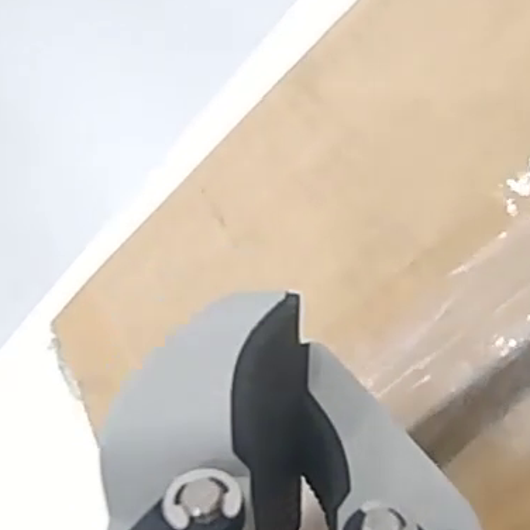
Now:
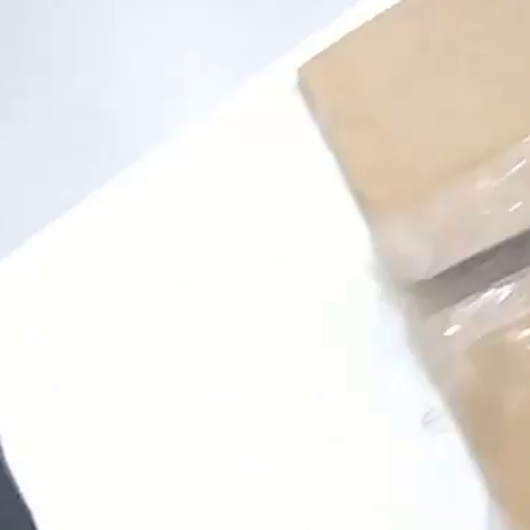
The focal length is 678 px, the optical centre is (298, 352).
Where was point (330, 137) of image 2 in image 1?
[90, 411]
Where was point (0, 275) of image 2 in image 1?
out of view
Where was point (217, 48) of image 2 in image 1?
[120, 140]
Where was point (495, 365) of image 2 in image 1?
out of view
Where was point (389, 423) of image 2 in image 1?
out of view
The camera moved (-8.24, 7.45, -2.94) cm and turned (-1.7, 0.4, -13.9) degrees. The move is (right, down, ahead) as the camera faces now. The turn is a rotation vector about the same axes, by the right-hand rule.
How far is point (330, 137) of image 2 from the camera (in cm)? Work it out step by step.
In image 1: (90, 411)
Lens distortion: small
With the camera's turn undone = (90, 411) rotated by (1.7, -0.4, 13.9) degrees = (79, 339)
Shift in x = 79 - 330 = -251 px
Pixels from centre = 79 - 298 = -219 px
Depth = (focal length * move right - pixels from centre * move ahead) / shift = (678 * (-8.24) - (-219) * (-2.94)) / (-251) = (-5586.72 - 643.86) / (-251) = -6230.58 / (-251) = 24.8 cm
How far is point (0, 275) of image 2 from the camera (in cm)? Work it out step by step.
In image 1: out of view, so can't triangulate
Depth by eye ≈ 53.8 cm
